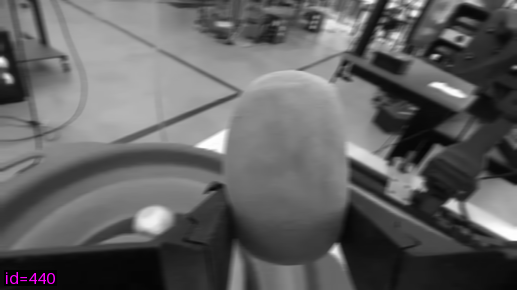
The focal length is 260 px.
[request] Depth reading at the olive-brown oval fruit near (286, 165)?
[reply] 9 cm
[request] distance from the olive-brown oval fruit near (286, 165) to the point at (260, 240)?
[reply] 3 cm
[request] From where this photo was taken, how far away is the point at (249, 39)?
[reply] 465 cm
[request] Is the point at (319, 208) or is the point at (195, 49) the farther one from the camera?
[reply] The point at (195, 49)
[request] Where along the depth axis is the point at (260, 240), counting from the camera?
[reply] 9 cm
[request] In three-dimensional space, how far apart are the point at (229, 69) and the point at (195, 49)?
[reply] 70 cm
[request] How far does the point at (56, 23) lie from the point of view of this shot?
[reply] 316 cm
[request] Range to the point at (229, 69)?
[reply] 332 cm
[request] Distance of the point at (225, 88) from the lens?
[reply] 285 cm
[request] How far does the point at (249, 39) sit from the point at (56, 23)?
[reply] 276 cm
